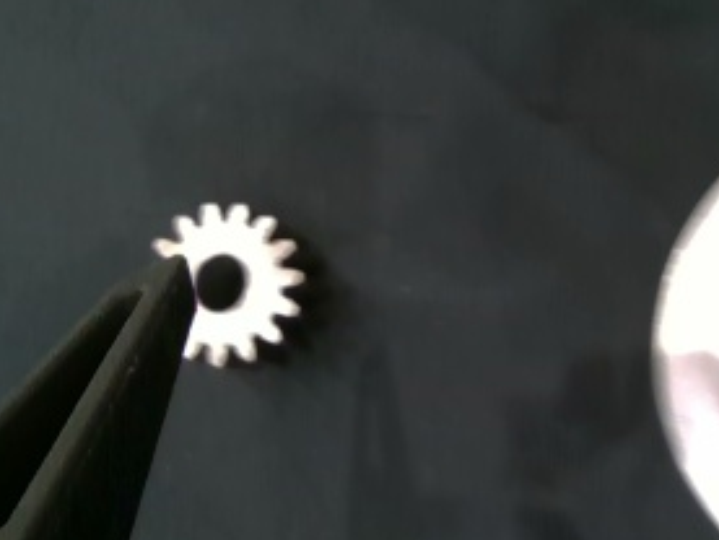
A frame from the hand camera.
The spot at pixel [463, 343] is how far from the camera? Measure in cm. ~22.5 cm
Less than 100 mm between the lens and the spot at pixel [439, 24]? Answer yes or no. no
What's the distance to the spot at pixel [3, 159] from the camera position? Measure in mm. ~263 mm
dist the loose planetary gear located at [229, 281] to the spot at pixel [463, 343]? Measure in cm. ~6.3 cm
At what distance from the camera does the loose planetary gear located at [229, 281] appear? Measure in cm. ~22.1 cm
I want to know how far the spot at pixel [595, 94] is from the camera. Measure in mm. ~225 mm
